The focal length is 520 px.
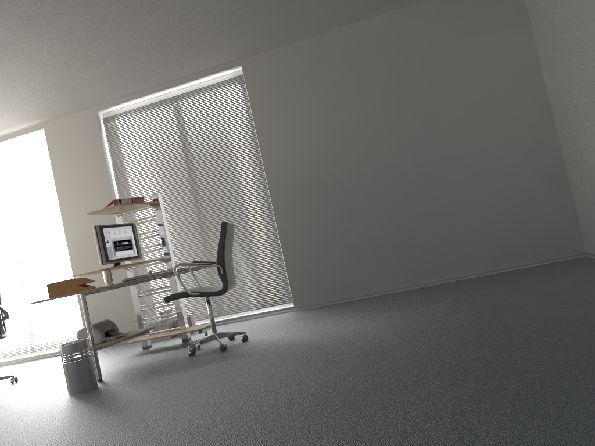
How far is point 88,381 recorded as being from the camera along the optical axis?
12.5 feet

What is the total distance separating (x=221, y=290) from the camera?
4312 millimetres

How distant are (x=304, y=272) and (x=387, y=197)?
49.4 inches

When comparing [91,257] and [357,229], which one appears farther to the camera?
[91,257]

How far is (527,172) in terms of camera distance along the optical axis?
5.28 metres

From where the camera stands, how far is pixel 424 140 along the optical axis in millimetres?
5532

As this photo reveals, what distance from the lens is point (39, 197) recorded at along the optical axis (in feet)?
22.8

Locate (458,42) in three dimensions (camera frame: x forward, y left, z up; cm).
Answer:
(544, -170, 191)

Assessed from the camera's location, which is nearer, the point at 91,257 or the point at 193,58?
the point at 193,58

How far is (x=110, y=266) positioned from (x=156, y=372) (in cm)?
289

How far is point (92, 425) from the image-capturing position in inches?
110

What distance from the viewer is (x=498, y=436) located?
1588 mm

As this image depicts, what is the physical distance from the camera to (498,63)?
17.5ft

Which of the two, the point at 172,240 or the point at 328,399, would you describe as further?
the point at 172,240

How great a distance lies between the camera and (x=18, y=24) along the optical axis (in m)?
4.25

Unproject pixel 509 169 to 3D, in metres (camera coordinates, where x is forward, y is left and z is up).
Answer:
(5.32, -2.19, 0.55)

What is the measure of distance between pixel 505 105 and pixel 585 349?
366cm

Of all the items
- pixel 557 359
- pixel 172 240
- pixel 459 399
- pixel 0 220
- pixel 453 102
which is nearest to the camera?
pixel 459 399

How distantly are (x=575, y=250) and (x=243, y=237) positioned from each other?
11.7 ft

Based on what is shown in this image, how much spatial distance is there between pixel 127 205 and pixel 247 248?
1.60 m

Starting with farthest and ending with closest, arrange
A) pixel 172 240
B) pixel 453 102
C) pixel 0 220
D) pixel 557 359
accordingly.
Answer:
1. pixel 0 220
2. pixel 172 240
3. pixel 453 102
4. pixel 557 359

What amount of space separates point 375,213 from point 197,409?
11.4 feet

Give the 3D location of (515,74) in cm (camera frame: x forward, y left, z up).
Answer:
(530, -225, 153)
